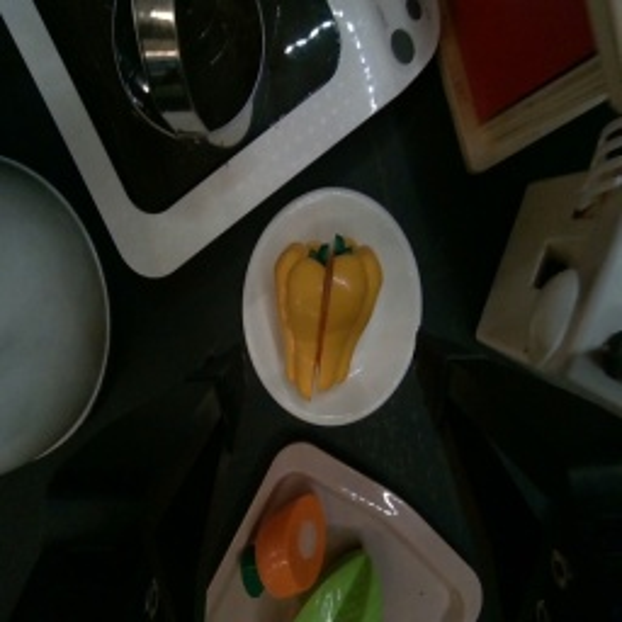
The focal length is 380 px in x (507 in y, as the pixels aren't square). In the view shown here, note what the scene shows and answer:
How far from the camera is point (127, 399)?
8.56 inches

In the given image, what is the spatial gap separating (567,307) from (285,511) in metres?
0.155

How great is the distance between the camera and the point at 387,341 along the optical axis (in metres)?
0.222

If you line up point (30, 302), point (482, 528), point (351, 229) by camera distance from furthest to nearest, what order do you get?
point (351, 229) → point (30, 302) → point (482, 528)

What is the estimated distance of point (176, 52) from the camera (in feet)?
0.388

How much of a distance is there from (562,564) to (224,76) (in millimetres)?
150

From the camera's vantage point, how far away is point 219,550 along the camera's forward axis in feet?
0.749

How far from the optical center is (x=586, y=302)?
126 mm

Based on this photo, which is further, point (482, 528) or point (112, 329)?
point (112, 329)

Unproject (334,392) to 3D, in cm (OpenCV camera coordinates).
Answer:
(1.2, 3.6, 22.1)

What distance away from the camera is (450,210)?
22.3cm

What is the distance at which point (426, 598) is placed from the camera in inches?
9.48

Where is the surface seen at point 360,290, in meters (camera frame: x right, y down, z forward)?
(0.022, -0.007, 0.177)

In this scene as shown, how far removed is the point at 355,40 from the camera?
0.179 m

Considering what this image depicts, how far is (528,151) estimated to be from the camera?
0.225 meters

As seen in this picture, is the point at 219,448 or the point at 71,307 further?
the point at 71,307

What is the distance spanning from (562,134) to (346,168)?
0.132m

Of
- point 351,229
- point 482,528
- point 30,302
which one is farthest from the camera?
point 351,229

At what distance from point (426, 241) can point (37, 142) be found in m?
0.219

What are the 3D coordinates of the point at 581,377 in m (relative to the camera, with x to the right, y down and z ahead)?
(0.090, 0.017, 0.127)

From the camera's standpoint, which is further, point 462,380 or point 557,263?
point 557,263

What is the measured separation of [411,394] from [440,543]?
71 millimetres

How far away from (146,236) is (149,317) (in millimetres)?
48
